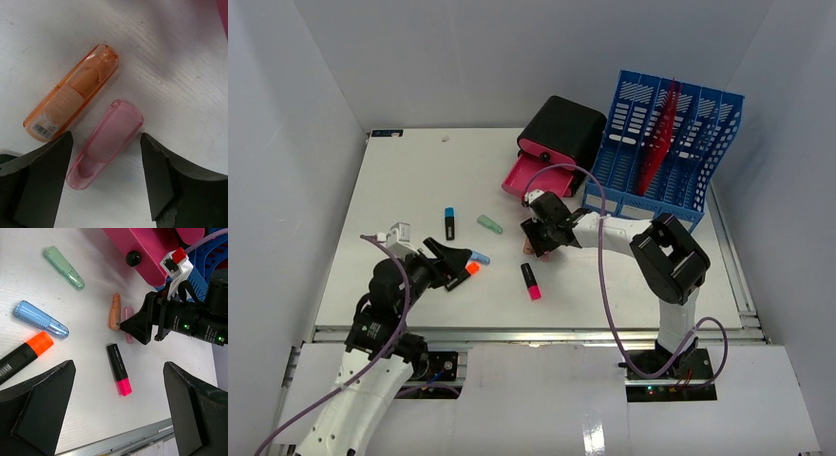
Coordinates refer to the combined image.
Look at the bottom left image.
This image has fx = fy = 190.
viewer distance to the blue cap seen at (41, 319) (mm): 277
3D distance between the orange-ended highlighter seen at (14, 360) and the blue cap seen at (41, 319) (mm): 72
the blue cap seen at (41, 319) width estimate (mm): 24
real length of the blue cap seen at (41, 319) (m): 0.09
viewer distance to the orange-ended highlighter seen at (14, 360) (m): 0.24
